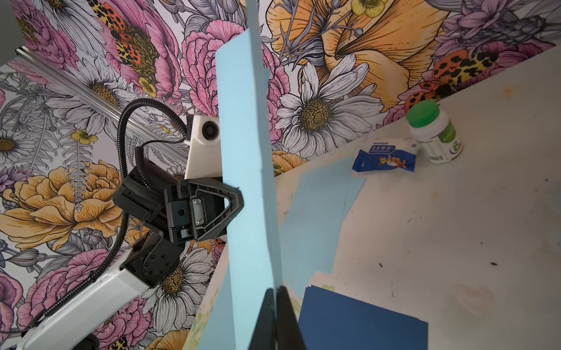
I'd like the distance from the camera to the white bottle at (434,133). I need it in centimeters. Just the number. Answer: 30.4
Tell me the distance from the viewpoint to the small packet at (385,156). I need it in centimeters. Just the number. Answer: 40.8
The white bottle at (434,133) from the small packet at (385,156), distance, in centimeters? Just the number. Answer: 10.7
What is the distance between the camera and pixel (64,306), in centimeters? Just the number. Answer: 28.1
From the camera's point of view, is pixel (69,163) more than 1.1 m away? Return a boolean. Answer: False
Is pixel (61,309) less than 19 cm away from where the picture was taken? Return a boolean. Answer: False
